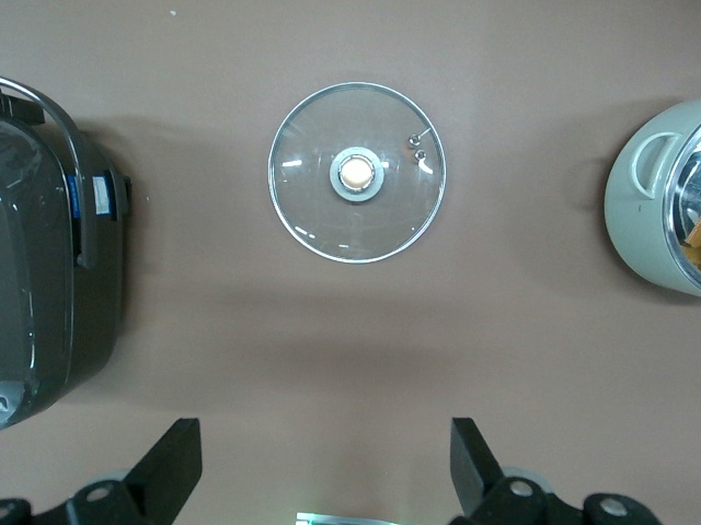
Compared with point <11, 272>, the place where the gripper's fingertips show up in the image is lower.
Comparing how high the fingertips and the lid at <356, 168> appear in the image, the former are lower.
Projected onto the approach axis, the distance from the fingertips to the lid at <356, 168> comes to 37.0 cm.
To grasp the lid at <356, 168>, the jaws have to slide right.
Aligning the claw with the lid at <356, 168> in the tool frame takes 1.3 cm right and 15.1 cm up.
